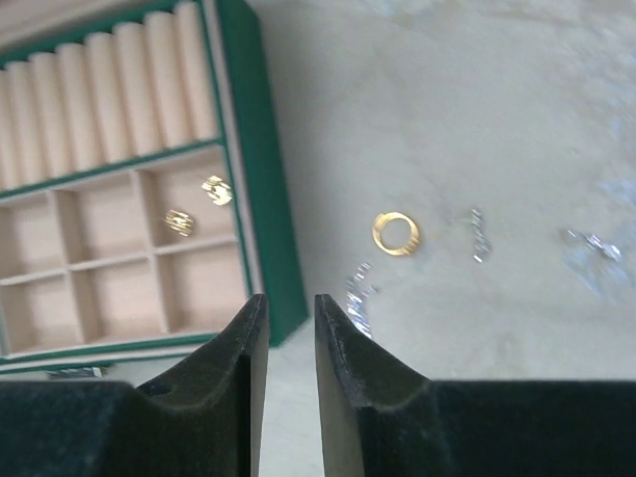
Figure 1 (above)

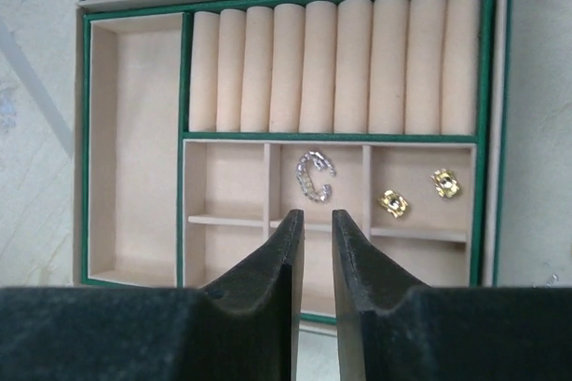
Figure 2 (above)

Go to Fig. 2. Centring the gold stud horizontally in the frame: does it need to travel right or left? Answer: Left
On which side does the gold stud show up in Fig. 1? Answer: Left
